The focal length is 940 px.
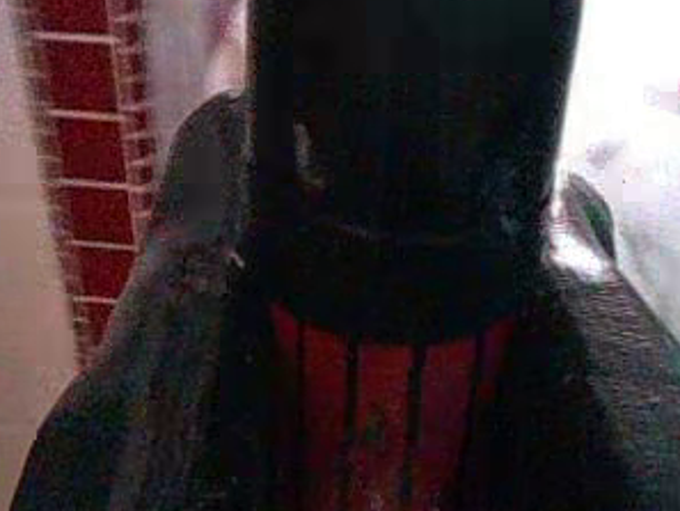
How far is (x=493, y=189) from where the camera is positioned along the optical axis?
65 mm

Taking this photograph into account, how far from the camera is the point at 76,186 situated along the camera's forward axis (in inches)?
21.58

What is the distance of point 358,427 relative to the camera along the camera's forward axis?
0.075 m

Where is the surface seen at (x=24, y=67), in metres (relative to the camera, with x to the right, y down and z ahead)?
(-0.172, -0.102, 0.495)

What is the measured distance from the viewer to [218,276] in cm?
7.4

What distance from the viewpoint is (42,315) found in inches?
24.94

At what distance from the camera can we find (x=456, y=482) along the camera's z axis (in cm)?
8.1

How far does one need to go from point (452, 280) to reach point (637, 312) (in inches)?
0.67

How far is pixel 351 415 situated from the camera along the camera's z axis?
2.91 inches

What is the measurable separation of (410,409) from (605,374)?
15mm

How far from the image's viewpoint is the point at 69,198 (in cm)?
55.5

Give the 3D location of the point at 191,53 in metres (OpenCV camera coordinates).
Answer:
(-0.099, -0.134, 0.612)

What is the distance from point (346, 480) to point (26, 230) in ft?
1.771

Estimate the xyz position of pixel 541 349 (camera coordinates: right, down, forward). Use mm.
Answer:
(16, 7, 74)

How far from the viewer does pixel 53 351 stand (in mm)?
658
